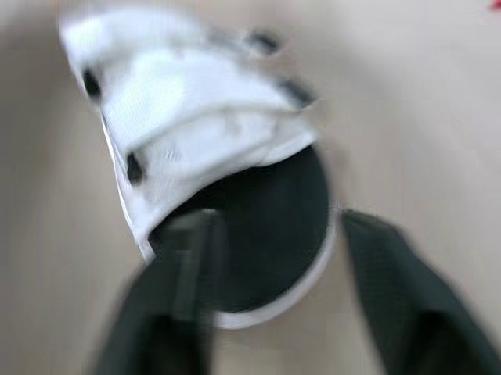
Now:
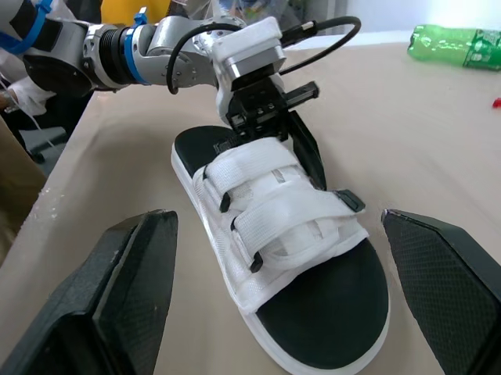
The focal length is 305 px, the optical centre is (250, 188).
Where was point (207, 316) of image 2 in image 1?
[92, 248]
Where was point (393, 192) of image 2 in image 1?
[357, 102]
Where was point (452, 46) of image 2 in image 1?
out of view
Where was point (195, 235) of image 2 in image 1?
[96, 148]
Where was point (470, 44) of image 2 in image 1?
out of view
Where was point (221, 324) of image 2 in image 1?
[109, 257]
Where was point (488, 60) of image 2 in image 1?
out of view
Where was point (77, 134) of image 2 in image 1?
out of view
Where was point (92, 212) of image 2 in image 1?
out of view
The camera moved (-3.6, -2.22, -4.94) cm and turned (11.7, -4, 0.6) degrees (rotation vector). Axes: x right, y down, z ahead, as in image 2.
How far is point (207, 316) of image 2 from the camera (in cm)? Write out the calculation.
In image 1: (92, 248)
Lens distortion: small
With the camera's turn undone = (92, 248) rotated by (-11.7, 4, -0.6) degrees = (110, 315)
Parallax in x = 110 - 207 = -97 px
Pixels from centre = 110 - 250 = -140 px
Depth = (focal length · move right - pixels from centre · move ahead) / parallax = (305 · (-3.6) - (-140) · (-4.94)) / (-97) = (-1098 - 691.6) / (-97) = -1789.6 / (-97) = 18.4 cm
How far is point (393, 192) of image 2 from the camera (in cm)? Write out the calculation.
In image 1: (357, 102)
Lens distortion: small
With the camera's turn undone = (357, 102) rotated by (-11.7, 4, -0.6) degrees = (377, 164)
Parallax in y = 164 - 192 = -28 px
Pixels from centre = 164 - 188 = -24 px
Depth = (focal length · move down - pixels from centre · move ahead) / parallax = (305 · (-2.22) - (-24) · (-4.94)) / (-28) = (-677.1 - 118.56) / (-28) = -795.66 / (-28) = 28.4 cm
